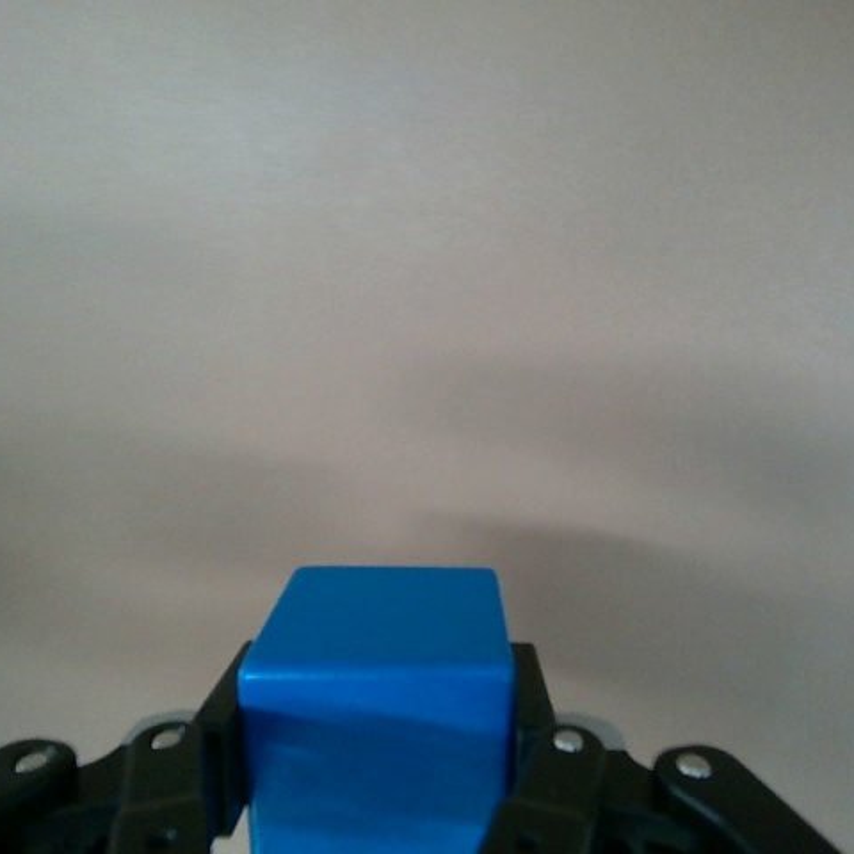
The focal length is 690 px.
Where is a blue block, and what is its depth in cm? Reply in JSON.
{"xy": [376, 675], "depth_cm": 12.6}
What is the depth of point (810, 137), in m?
0.222
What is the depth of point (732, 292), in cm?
23.6
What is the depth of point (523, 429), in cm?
25.3
